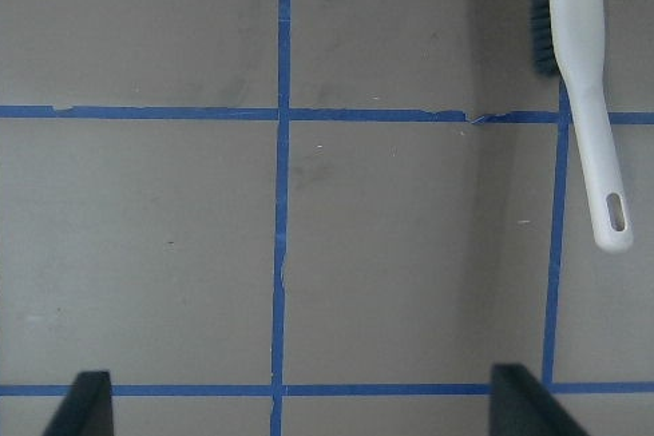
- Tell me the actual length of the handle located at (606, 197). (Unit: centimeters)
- 12.3 cm
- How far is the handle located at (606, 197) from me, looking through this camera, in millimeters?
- 451 mm
